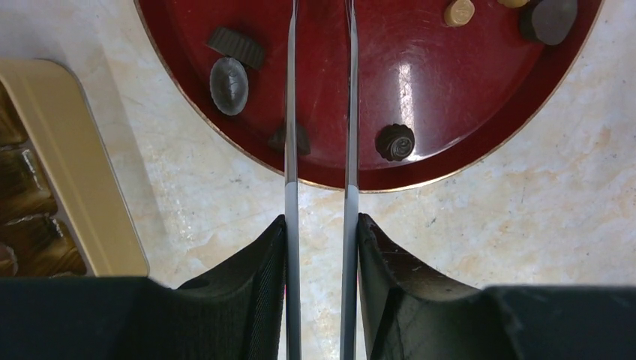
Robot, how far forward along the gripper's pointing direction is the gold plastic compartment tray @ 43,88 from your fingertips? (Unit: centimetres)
7.5 cm.
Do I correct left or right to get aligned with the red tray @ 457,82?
Right.
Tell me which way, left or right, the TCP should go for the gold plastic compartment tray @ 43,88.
Left.
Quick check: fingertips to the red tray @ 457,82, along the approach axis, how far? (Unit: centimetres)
13.3 cm.
